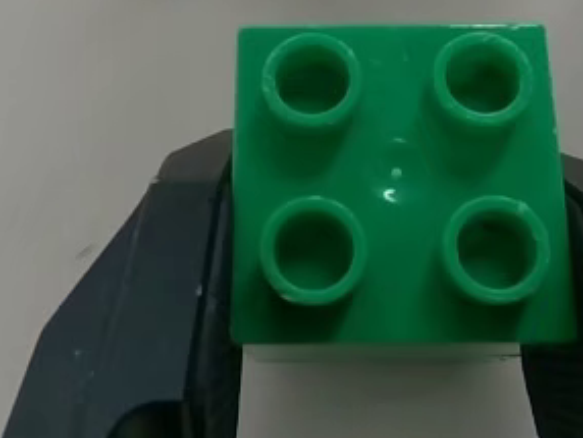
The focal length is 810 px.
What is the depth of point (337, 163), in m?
0.080
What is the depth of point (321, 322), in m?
0.076
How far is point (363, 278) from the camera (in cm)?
7.7
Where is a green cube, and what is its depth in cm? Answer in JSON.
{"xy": [398, 190], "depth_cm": 7.9}
